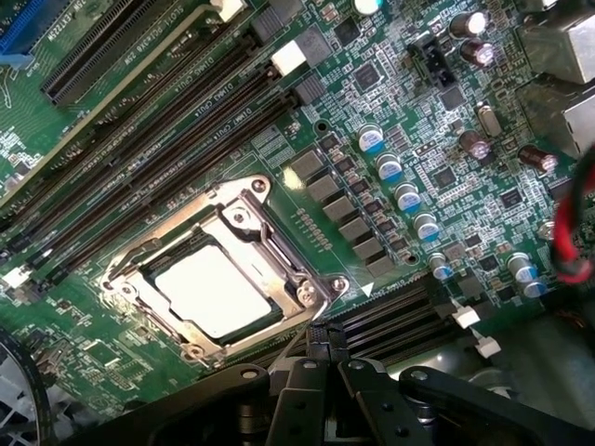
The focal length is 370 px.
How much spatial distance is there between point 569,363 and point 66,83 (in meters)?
0.208

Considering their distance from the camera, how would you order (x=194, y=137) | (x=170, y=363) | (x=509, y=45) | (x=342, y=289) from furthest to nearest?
(x=170, y=363) > (x=342, y=289) > (x=194, y=137) > (x=509, y=45)

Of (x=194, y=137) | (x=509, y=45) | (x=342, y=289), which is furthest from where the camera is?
(x=342, y=289)

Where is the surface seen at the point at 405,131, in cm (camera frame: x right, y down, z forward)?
(3.7, -3.2, 12.4)

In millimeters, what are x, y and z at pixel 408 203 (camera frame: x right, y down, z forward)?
(39, -8, 128)

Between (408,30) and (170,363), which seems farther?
(170,363)

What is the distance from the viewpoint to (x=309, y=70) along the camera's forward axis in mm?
116

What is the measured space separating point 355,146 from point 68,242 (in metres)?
0.131

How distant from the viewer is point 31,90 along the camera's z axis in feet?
0.426

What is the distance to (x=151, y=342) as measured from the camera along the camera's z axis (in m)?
0.191

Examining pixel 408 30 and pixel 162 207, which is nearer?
pixel 408 30

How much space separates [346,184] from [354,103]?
0.095ft

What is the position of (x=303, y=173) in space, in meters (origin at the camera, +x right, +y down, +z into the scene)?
(0.002, -0.019, 0.128)

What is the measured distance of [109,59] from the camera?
0.386 feet

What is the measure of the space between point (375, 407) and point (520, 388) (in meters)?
0.101

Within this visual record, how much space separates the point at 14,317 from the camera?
0.192m

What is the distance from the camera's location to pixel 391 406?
82mm

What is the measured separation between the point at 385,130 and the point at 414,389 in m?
0.080

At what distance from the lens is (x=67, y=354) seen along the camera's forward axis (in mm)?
202

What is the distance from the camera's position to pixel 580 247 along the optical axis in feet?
0.459

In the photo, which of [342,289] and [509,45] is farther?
[342,289]

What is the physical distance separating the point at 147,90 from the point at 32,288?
0.100 metres

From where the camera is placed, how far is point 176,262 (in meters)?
0.154
